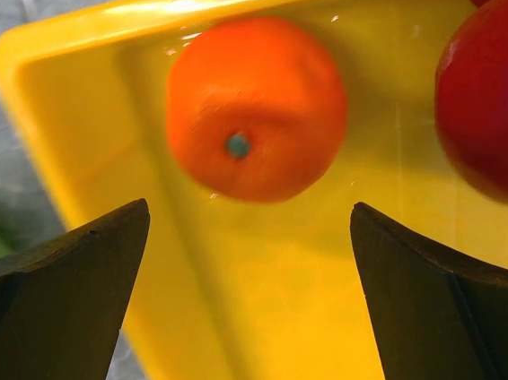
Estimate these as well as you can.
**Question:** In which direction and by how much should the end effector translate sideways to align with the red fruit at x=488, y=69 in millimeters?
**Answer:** 71 mm right

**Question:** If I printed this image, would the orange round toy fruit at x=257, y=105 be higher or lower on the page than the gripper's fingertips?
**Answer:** higher

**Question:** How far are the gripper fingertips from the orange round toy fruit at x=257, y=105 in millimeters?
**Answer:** 50 mm

